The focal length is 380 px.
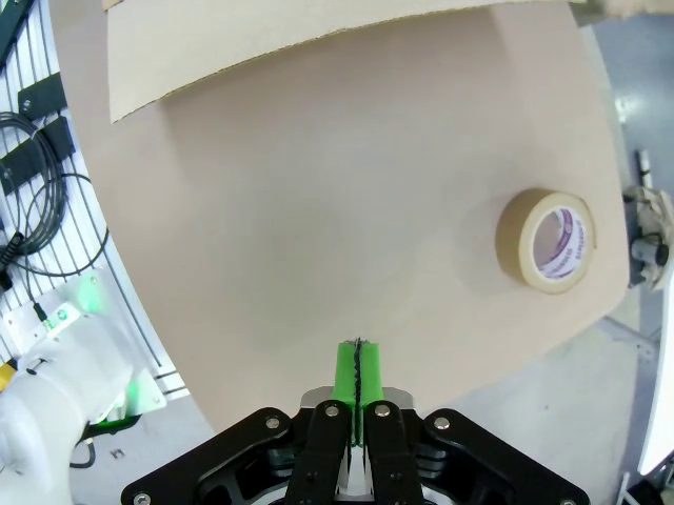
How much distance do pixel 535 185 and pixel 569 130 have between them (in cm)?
8.7

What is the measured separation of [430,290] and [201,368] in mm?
262

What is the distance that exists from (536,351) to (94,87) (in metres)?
0.60

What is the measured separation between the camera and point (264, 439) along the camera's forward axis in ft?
0.31

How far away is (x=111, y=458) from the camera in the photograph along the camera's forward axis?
1209 millimetres

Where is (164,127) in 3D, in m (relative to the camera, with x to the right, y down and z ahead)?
(-0.168, -0.130, 0.327)

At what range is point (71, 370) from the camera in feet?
1.23

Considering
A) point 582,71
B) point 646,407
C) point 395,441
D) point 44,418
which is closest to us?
point 395,441

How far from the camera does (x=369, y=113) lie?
13.81 inches

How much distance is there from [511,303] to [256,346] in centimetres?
29.6

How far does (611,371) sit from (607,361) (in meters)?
0.11

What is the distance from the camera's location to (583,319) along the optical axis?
0.45 meters

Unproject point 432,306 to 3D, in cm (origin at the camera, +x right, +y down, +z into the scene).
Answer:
(10.3, 4.8, 40.7)

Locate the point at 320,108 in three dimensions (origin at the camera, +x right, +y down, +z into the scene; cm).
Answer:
(-1.7, -14.7, 34.4)

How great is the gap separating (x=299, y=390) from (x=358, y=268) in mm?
153

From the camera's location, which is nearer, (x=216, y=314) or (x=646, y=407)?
(x=216, y=314)

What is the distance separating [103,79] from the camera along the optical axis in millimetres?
304

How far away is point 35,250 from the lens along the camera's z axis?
0.46 m

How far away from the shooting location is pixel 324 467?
0.08 meters

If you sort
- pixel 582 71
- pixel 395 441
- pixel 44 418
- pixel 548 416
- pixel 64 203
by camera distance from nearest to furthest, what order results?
pixel 395 441 → pixel 44 418 → pixel 582 71 → pixel 64 203 → pixel 548 416

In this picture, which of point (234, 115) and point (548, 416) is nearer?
point (234, 115)

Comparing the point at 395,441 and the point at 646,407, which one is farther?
the point at 646,407

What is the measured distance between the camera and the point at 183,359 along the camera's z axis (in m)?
0.38
